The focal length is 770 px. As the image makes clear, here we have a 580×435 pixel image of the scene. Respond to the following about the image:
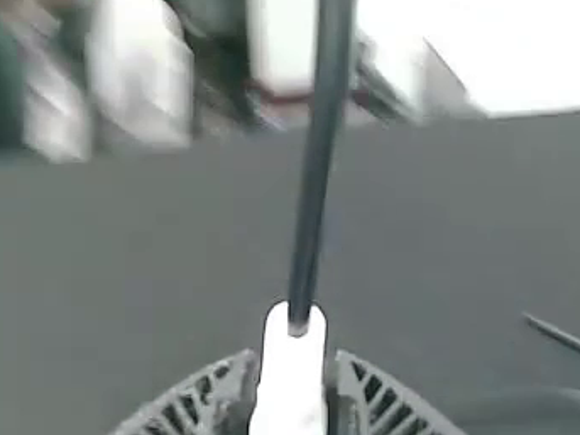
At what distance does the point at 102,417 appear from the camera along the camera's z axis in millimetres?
342

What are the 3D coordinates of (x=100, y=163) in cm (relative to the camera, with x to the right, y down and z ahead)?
(-12.0, -3.4, 49.8)

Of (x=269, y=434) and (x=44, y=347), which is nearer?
(x=269, y=434)

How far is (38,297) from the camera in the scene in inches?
15.93

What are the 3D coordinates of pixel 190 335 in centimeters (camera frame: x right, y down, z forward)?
(-4.8, 5.8, 37.4)

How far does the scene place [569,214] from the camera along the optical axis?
422 mm

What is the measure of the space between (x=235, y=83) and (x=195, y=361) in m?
1.543

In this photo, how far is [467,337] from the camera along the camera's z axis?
0.360 metres

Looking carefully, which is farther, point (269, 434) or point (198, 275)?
point (198, 275)

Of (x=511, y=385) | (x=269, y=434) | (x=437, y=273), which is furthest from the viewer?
(x=437, y=273)

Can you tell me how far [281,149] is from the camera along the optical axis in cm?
49.3

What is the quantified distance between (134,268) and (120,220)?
0.145 feet

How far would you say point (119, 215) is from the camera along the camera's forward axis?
45.4 centimetres

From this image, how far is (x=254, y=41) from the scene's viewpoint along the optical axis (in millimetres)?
1759

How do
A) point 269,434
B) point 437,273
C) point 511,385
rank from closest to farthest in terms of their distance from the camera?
point 269,434, point 511,385, point 437,273

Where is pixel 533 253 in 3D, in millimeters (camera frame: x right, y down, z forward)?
(129, 19, 400)

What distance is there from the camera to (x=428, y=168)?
1.532 ft

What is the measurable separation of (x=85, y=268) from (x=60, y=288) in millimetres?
18

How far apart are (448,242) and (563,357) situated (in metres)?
0.092

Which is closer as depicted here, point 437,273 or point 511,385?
point 511,385

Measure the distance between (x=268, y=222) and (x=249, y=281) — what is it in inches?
1.90

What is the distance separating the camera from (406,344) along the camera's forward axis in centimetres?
35.9
